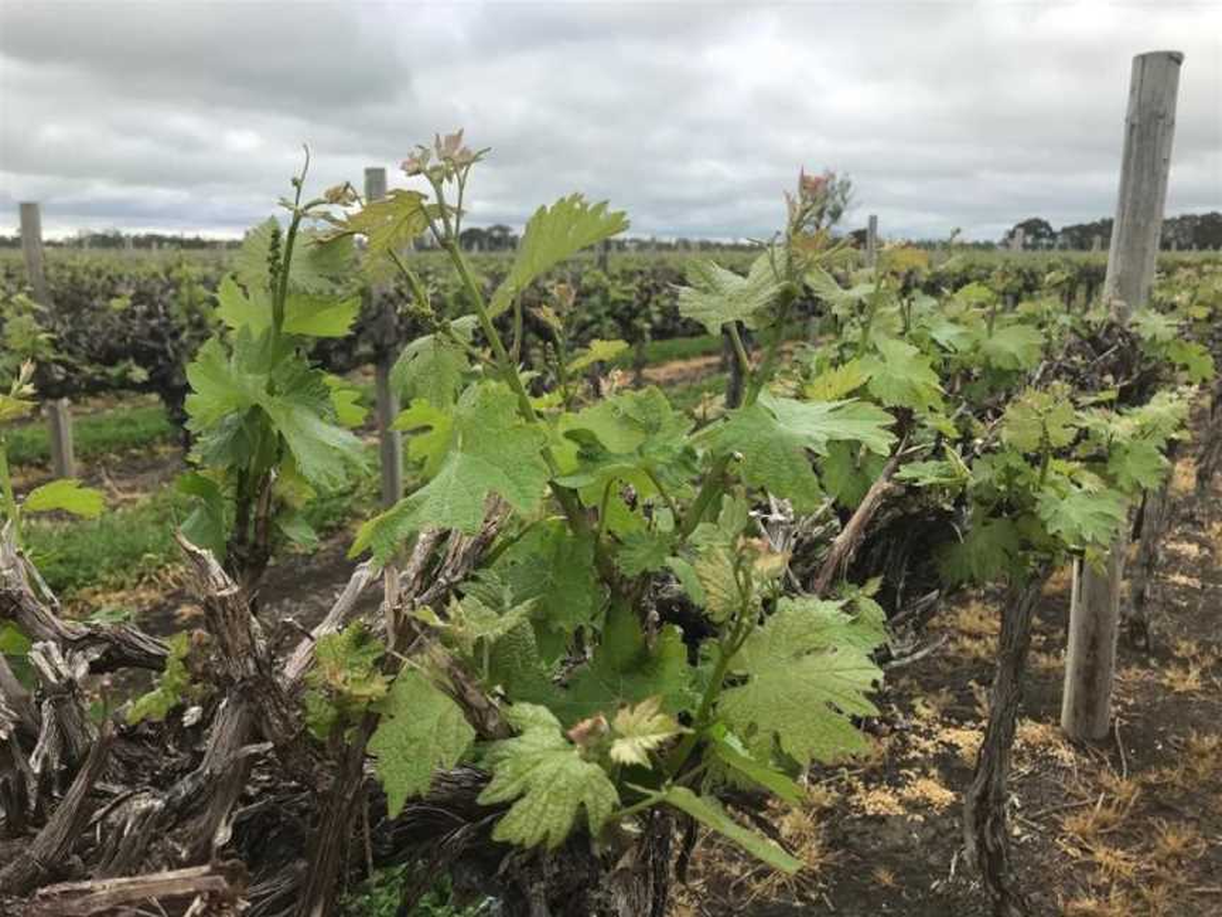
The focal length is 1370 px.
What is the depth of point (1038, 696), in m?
4.12
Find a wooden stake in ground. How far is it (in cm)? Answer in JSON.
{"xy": [1123, 300], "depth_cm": 342.7}
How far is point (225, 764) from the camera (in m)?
1.27
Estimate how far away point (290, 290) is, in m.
1.40
